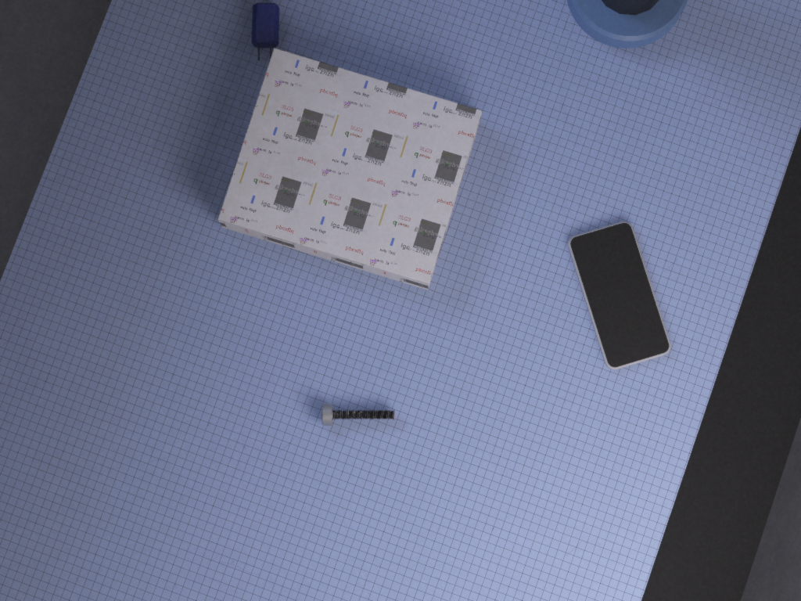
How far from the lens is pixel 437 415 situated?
1.716 metres

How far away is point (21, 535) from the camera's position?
66.90 inches

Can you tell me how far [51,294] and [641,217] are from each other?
625mm

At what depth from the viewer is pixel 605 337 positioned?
5.639ft

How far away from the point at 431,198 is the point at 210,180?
0.784 ft

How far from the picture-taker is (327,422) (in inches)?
66.76

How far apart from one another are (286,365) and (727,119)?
0.535m

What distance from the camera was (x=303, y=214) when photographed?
1694 millimetres

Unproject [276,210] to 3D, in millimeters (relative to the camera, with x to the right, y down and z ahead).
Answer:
(-127, -92, 1694)

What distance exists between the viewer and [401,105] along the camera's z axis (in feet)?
5.606

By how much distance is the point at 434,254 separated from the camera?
5.539 feet

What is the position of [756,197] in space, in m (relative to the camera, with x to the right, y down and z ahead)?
(0.376, -0.108, 1.747)

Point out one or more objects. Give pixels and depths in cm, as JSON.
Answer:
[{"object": "phone", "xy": [619, 295], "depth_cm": 172.4}, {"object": "bolt", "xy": [352, 414], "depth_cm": 169.9}]

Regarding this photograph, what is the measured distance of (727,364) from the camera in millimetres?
2644

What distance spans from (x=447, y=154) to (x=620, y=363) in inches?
11.06
